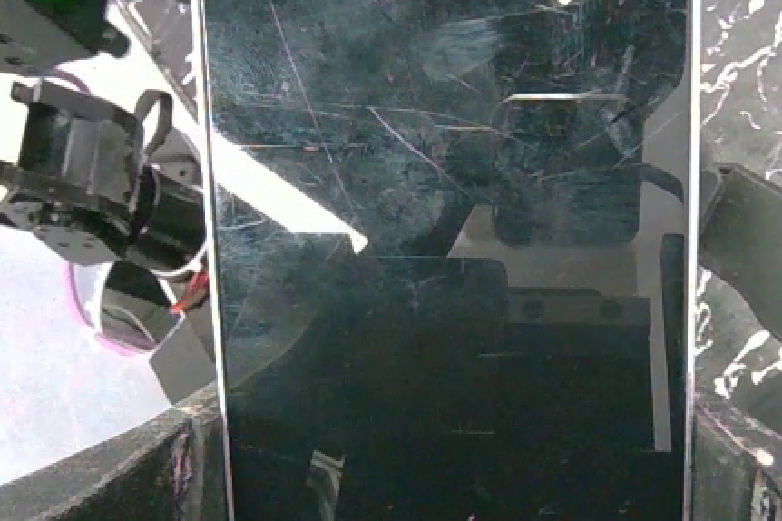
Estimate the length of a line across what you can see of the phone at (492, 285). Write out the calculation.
Real size ≈ 6.7 cm
Edge pixels: (213, 285), (690, 285)
Apparent size = 690 − 213 = 477 px
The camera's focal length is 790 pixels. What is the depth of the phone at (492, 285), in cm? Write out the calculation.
Depth = focal length × real size ÷ apparent size = 790 × 6.7 ÷ 477 = 11.1 cm
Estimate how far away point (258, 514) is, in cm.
11.7
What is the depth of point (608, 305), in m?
0.11
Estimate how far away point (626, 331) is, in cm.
11.1
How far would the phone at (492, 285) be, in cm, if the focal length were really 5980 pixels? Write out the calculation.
Depth = focal length × real size ÷ apparent size = 5980 × 6.7 ÷ 477 = 84.0 cm
